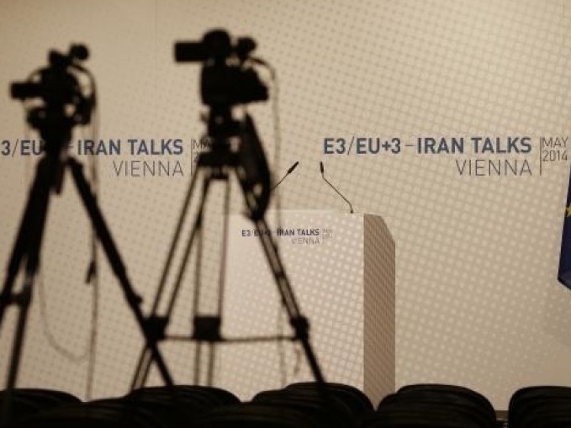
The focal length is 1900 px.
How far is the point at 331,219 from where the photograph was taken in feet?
35.4

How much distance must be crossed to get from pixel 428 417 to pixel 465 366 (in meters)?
6.33

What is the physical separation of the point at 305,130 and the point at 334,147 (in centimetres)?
23

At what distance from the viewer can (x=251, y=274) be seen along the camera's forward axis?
424 inches

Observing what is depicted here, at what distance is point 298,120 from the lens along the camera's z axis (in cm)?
1244

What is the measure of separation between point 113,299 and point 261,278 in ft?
7.90

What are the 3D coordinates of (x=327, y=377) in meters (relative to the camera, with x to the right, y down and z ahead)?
(0.23, 0.92, 10.58)

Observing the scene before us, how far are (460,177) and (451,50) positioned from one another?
31.9 inches

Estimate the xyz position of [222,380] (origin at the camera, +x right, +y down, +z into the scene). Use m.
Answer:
(-0.37, 0.97, 11.02)

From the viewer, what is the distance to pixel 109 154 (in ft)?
42.5

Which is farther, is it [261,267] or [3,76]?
[3,76]

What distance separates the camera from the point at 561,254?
11.2 meters

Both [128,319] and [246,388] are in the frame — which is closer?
[246,388]

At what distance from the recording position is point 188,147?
12723 millimetres

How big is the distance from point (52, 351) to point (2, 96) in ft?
5.98

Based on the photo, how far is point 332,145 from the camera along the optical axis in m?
12.3

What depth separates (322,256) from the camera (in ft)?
35.1

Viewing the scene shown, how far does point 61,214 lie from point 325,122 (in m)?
2.04

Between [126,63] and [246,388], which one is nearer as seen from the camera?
[246,388]

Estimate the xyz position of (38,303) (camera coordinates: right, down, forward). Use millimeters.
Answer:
(-1707, 616, 13102)

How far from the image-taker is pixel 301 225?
10836 mm
